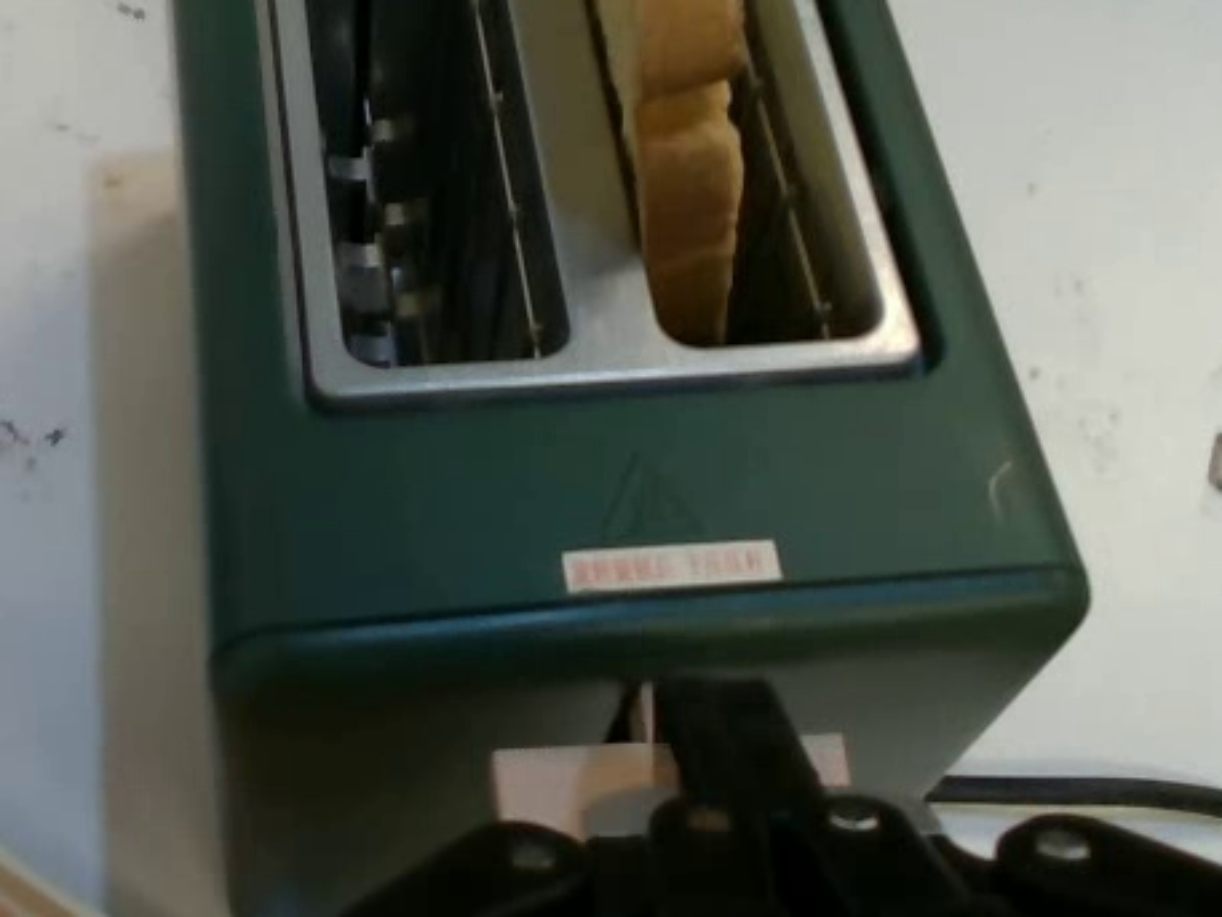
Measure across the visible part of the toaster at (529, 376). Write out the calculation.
Actual size ≈ 12.3 cm
Edge pixels: (202, 395), (1003, 350)
Apparent size = √((1003 − 202)² + (395 − 350)²) = 802 px
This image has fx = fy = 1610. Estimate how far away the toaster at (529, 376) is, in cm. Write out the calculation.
Depth = focal length × actual size / apparent size = 1610 × 12.3 / 802 = 24.7 cm
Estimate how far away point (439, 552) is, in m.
0.227
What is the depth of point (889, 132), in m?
0.267
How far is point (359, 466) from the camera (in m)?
0.233
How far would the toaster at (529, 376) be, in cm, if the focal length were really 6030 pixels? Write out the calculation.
Depth = focal length × actual size / apparent size = 6030 × 12.3 / 802 = 92.5 cm
